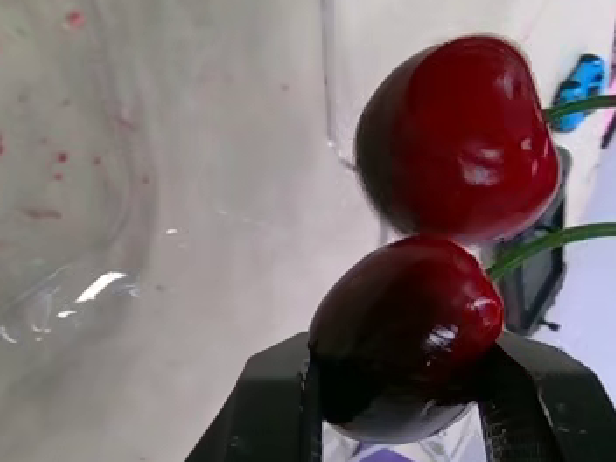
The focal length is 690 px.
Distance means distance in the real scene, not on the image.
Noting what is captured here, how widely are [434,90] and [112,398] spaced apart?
0.16 m

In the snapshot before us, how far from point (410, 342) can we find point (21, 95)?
0.12 metres

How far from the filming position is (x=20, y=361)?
0.18m

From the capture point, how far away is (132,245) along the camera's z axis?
0.21 m

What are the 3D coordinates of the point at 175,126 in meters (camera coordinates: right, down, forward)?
(-0.040, -0.031, 0.215)

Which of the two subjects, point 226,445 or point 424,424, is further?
point 424,424

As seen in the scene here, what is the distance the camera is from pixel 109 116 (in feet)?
0.63

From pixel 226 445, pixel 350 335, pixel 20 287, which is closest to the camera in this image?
pixel 226 445

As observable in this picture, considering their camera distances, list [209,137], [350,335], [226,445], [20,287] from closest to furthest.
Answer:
[226,445]
[350,335]
[20,287]
[209,137]

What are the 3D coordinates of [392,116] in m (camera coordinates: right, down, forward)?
(0.012, -0.016, 0.096)

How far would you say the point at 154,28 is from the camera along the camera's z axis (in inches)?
7.87

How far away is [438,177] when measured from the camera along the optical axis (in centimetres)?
9.4

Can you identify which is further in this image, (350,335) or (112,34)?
(112,34)

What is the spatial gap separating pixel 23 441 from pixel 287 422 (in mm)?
147

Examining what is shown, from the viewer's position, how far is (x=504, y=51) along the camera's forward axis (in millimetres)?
96

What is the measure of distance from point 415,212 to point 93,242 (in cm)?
12.5

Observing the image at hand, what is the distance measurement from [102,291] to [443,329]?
0.460 ft

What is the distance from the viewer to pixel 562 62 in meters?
0.56

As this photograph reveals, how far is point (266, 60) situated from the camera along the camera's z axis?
25.0cm

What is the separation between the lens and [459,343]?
0.09 meters

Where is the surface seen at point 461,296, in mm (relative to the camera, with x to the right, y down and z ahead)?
(20, 9, 88)

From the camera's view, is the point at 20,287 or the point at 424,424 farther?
the point at 20,287

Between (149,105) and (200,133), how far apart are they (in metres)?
0.03
